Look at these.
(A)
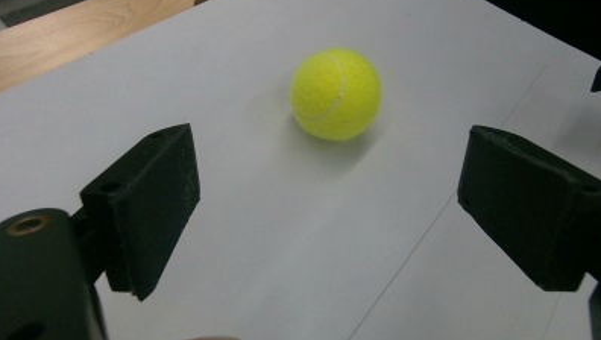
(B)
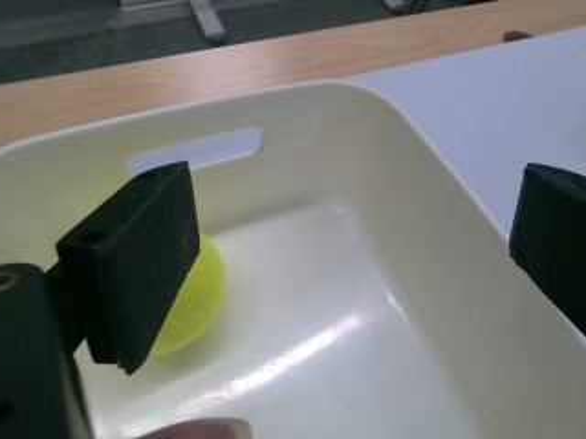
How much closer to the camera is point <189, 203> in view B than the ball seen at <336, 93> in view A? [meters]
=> 0.112
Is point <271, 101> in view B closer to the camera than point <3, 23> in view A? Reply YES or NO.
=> YES
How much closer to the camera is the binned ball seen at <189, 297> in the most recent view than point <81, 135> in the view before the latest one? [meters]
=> 0.050
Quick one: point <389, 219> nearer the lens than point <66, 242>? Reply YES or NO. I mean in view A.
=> NO
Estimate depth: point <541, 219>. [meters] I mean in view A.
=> 0.073
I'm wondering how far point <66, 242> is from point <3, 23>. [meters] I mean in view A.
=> 1.640
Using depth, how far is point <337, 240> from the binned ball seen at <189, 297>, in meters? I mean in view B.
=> 0.108
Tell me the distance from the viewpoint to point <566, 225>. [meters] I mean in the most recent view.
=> 0.078
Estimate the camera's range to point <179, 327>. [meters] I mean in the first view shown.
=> 0.182
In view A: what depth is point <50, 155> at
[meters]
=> 0.228
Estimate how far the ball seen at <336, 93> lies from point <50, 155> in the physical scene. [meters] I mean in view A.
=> 0.199
